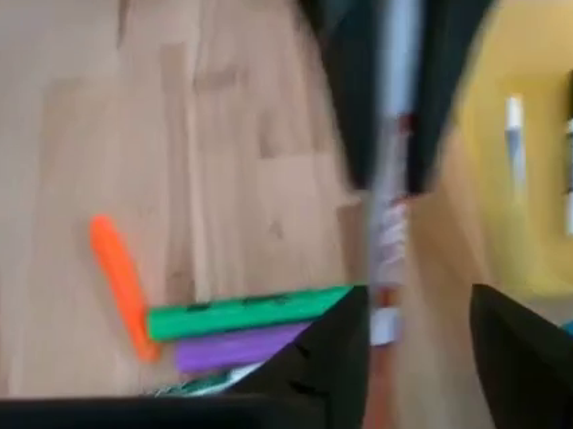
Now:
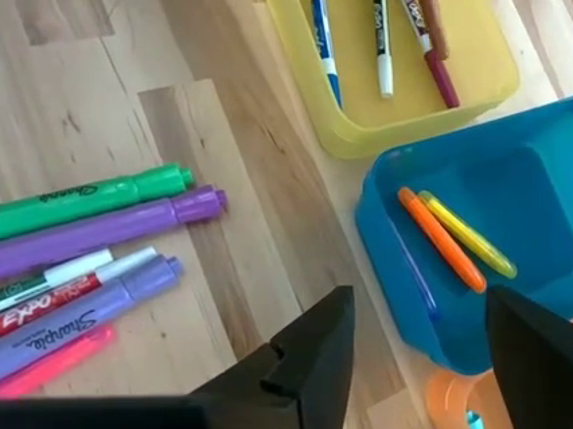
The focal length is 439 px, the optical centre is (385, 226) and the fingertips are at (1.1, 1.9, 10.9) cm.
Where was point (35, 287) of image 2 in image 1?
[221, 384]
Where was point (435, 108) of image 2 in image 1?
out of view
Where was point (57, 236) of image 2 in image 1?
[249, 339]
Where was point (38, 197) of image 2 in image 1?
[241, 300]
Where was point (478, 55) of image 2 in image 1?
out of view
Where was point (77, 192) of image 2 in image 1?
[273, 301]
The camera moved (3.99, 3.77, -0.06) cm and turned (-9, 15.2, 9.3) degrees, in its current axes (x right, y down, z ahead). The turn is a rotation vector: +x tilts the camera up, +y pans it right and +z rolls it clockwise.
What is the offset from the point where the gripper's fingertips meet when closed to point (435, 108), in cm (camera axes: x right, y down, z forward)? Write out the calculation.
In image 1: out of view, so can't triangulate
Estimated depth ≈ 32.8 cm
Right of the camera = (x - centre x) * depth / focal length = (435 - 385) * 32.8 / 439 = 3.7 cm
Down from the camera = (y - centre y) * depth / focal length = (108 - 226) * 32.8 / 439 = -8.8 cm
Offset = (right, down, depth) - fingertips = (3.7, -8.8, 32.8) - (1.1, 1.9, 10.9) = (2.6, -10.7, 21.9) cm
Between the fingers? no
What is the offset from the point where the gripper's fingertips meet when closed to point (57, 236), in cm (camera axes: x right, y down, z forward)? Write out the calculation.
In image 1: (249, 339)
Lens distortion: small
With the camera's turn undone = (249, 339) rotated by (9, -15.2, -9.3) degrees = (132, 309)
Parallax in x = 132 - 57 = 75 px
Pixels from centre = 132 - 385 = -253 px
Depth = (focal length * move right - pixels from centre * move ahead) / parallax = (439 * 3.99 - (-253) * (-0.06)) / 75 = (1751.61 - 15.18) / 75 = 1736.43 / 75 = 23.2 cm
Right of the camera ≈ -17.6 cm
Down from the camera ≈ 0.5 cm
Offset = (right, down, depth) - fingertips = (-17.6, 0.5, 23.2) - (1.1, 1.9, 10.9) = (-18.7, -1.4, 12.3) cm
Between the fingers? no
